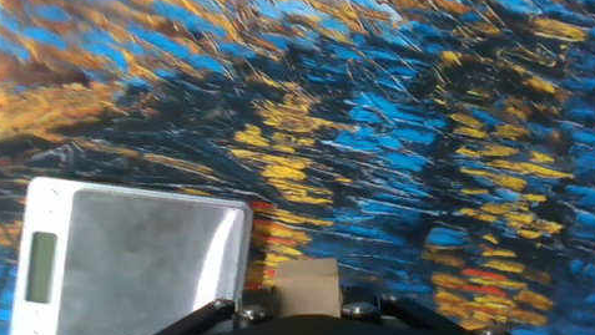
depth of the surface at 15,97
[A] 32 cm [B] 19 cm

A

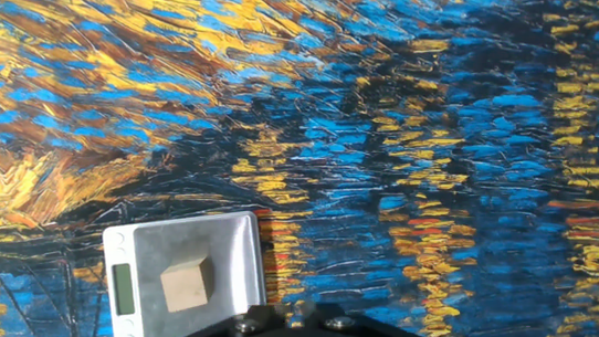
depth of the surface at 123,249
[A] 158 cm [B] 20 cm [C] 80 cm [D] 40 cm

D

